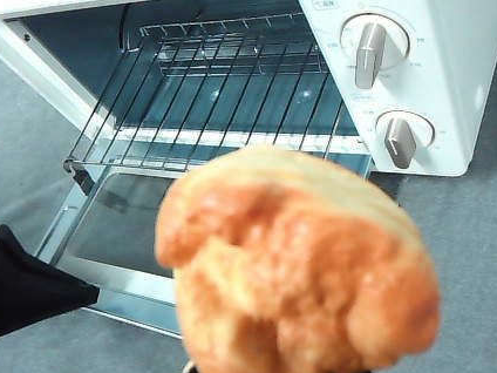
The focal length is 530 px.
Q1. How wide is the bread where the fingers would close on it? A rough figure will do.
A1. 2 inches

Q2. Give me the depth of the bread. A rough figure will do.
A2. 3 inches

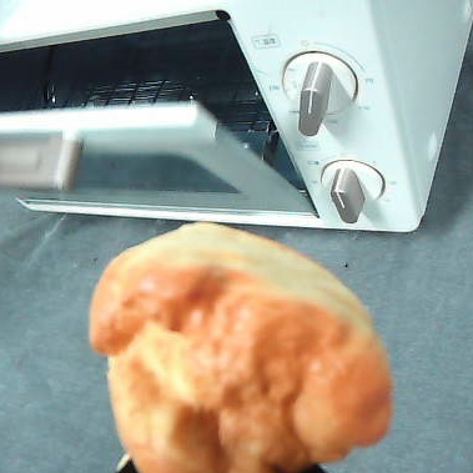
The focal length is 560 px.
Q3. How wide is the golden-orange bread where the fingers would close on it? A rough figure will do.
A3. 2 inches

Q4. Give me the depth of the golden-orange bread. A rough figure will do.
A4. 3 inches

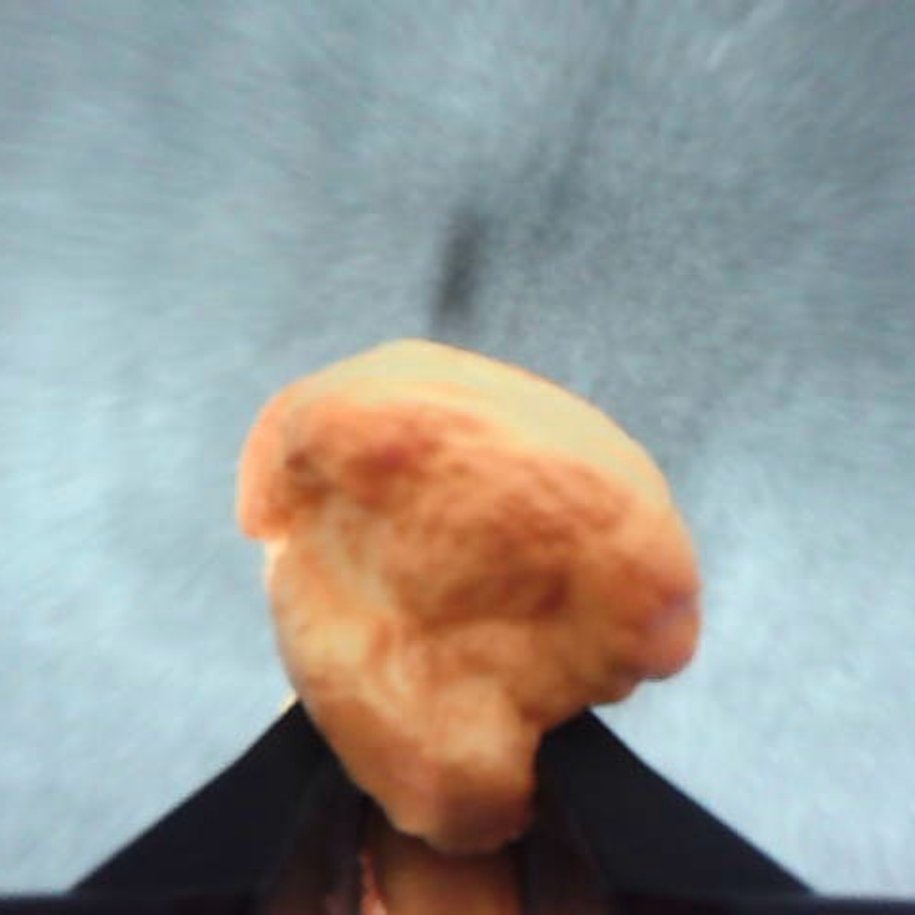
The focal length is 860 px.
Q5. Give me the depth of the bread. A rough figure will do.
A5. 3 inches

